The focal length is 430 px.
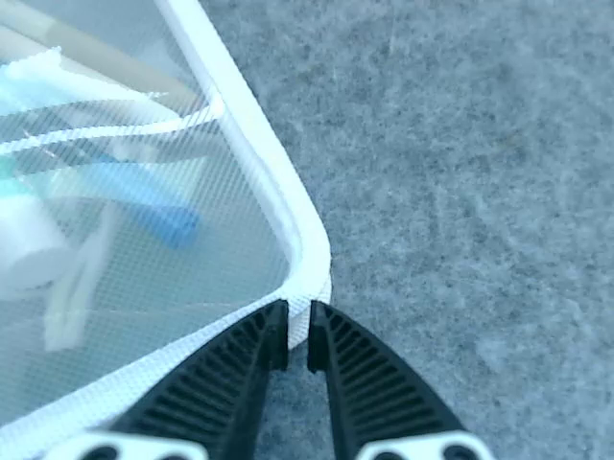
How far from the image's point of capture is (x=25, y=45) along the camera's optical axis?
154 millimetres

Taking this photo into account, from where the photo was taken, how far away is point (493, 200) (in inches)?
5.83

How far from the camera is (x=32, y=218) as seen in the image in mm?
137

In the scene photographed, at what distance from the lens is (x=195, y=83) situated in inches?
5.94

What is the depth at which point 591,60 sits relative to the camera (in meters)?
0.158

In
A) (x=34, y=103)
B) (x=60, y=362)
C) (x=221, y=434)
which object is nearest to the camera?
(x=221, y=434)

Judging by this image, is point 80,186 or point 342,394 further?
point 80,186

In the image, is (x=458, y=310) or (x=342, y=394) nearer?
(x=342, y=394)

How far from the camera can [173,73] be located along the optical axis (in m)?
0.152

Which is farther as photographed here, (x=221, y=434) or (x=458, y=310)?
(x=458, y=310)

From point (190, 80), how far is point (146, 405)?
0.362 ft

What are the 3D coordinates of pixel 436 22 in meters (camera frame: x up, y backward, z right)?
(0.080, -0.166, 0.045)

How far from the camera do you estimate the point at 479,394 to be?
0.440ft

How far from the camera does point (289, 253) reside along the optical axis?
0.134 metres

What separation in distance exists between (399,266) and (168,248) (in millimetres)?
75

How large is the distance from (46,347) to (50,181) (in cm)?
5.2

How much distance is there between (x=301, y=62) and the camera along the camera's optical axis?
0.541 feet

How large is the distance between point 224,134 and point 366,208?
2.14 inches

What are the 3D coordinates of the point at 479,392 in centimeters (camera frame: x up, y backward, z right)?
(-5.0, -13.4, 5.0)

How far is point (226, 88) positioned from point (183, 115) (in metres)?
0.018

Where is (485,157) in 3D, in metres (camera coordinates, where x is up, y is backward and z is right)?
(0.026, -0.152, 0.059)

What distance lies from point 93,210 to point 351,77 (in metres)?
0.101

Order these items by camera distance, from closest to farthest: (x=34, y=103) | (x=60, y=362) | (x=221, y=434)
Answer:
(x=221, y=434)
(x=60, y=362)
(x=34, y=103)
